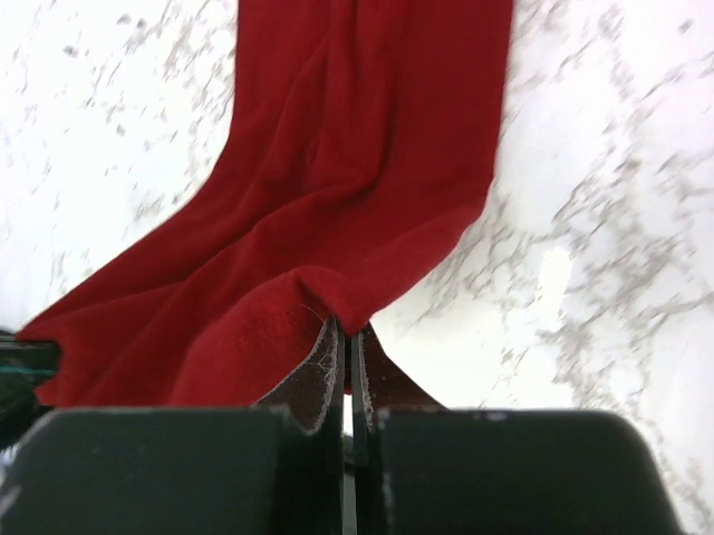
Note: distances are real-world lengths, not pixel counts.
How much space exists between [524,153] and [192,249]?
0.231 metres

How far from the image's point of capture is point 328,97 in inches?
11.85

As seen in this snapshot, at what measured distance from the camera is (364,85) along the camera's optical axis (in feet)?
0.970

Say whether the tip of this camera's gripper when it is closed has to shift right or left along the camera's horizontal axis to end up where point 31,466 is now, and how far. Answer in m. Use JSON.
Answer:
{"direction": "left", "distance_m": 0.022}

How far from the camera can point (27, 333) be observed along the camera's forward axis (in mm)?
190

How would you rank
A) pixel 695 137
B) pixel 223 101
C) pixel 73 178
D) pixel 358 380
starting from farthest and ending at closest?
1. pixel 73 178
2. pixel 223 101
3. pixel 695 137
4. pixel 358 380

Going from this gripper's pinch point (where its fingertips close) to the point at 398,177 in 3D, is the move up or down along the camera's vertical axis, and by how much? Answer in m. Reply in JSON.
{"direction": "up", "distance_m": 0.083}

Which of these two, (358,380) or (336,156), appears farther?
(336,156)

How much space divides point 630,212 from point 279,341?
0.754 ft

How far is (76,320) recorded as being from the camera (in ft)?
0.678

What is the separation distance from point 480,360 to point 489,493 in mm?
294

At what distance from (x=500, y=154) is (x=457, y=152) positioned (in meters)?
0.029

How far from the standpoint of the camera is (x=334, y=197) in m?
0.300

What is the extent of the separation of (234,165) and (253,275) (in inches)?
3.78

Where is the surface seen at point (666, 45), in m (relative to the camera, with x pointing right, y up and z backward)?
(0.184, 0.132, -0.255)

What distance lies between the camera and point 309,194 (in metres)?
0.311

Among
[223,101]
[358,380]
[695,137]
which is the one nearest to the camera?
[358,380]

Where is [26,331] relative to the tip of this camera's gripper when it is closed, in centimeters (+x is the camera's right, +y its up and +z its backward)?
(-14.3, -0.7, -4.1)

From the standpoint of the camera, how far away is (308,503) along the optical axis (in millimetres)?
54

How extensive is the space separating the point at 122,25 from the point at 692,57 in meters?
0.421

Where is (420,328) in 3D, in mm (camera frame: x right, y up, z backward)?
(48, -44, -320)

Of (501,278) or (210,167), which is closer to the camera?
(501,278)

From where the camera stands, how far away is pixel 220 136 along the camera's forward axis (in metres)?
0.353

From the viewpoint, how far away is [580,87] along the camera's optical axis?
271 mm

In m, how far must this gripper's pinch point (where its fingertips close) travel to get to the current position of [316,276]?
0.021

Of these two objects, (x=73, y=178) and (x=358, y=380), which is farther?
(x=73, y=178)

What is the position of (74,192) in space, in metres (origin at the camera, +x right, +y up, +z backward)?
(-0.265, 0.072, -0.407)
